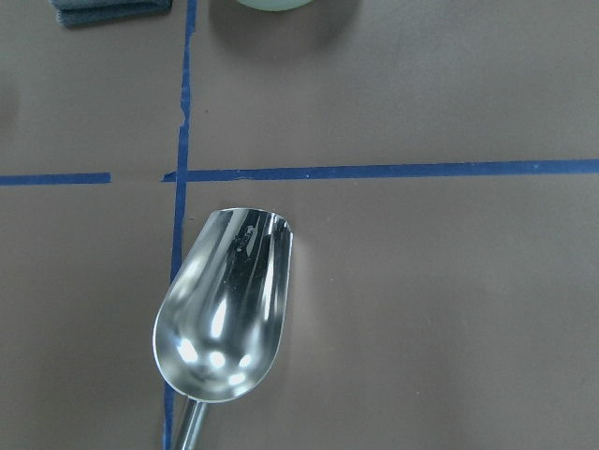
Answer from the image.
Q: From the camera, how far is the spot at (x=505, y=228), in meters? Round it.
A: 0.32 meters
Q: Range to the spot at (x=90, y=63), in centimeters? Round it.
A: 42 centimeters
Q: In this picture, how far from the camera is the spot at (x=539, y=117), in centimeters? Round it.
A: 32 centimeters
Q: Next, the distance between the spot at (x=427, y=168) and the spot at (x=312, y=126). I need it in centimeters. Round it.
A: 10 centimeters
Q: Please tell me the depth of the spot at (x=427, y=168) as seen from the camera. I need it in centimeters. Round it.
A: 33 centimeters
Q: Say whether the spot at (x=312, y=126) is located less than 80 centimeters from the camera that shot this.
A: yes
